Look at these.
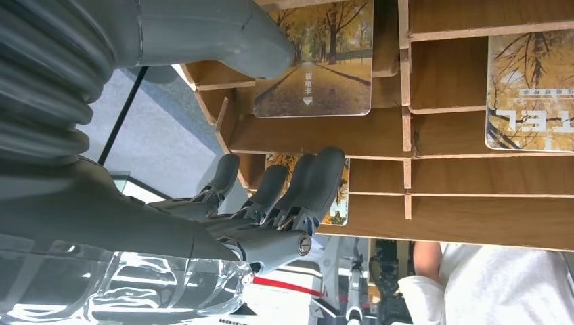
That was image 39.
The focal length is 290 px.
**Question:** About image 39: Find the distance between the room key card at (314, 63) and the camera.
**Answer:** Looks like 13.4 cm.

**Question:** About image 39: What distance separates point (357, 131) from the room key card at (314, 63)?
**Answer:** They're about 4.9 cm apart.

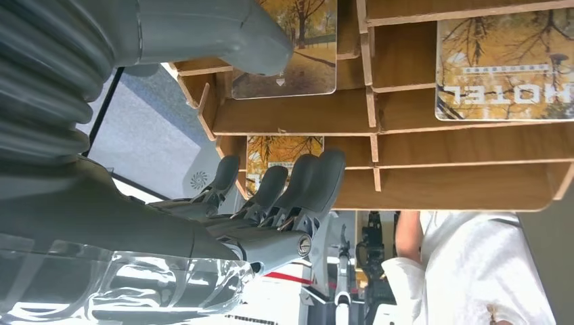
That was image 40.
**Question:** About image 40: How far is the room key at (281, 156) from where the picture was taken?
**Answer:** Maybe 19.8 cm.

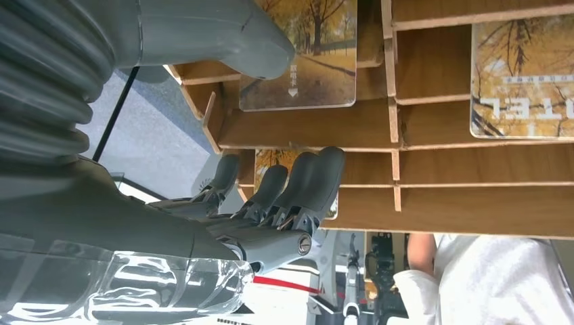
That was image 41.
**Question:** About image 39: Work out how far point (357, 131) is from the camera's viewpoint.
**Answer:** About 16.4 cm.

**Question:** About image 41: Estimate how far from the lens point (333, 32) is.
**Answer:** It's 12.8 cm away.

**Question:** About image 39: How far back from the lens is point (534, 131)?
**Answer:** I'd say 11.3 cm.

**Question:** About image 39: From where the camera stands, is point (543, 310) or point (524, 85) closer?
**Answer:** Point (524, 85) is closest.

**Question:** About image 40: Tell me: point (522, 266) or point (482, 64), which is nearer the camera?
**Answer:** Should be point (482, 64).

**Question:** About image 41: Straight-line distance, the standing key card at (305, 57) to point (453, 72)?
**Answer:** 6.7 cm

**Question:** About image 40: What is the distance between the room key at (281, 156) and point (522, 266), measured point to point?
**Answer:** Straight line: 91.0 cm.

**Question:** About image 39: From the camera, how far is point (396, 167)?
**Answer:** 17.1 cm from the camera.

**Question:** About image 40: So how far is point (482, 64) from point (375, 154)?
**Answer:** Roughly 6.9 cm in a straight line.

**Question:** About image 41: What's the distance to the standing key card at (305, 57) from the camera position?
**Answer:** Close to 13.1 cm.

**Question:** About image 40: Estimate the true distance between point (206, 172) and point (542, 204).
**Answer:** approx 137.1 cm

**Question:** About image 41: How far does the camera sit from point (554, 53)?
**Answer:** About 11.2 cm.

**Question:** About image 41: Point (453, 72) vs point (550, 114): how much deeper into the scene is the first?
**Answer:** 2.0 cm more distance.

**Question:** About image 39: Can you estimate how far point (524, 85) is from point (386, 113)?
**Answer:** Approximately 6.2 cm.

